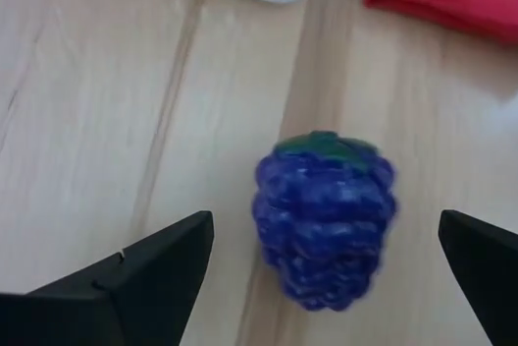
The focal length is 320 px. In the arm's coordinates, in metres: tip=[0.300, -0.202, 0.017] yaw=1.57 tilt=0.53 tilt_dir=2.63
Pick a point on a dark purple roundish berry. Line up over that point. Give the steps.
Dark purple roundish berry: at (325, 218)
Where the gripper would land: (330, 227)
Error right in the image: about -0.008 m
Error up in the image: about 0.004 m
Image right, in the arm's axes = (cos(yaw), sin(yaw)) = (cos(1.57), sin(1.57)) = (0.001, 1.000)
Image up, in the arm's axes = (-sin(yaw), cos(yaw)) = (-1.000, 0.001)
Move = error right * image right + error up * image up = -0.008 * (0.001, 1.000) + 0.004 * (-1.000, 0.001) = (-0.004, -0.008) m
New position = tip + move = (0.300, -0.202) + (-0.004, -0.008) = (0.296, -0.210) m
Length of the move = sqrt((-0.004)^2 + (-0.008)^2) = 0.009 m
Lined up already (within 0.02 m)? 0.009 < 0.02, so yes
